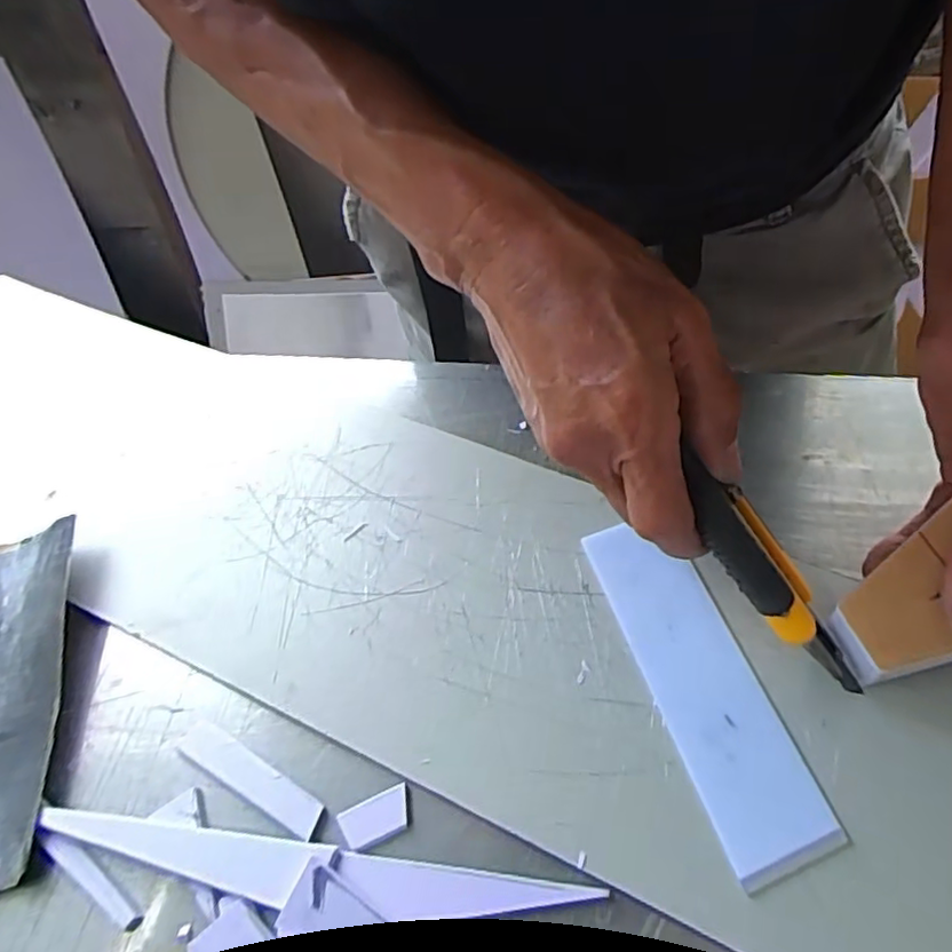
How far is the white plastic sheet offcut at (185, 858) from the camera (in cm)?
23.4
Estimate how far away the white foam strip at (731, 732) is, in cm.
26.6
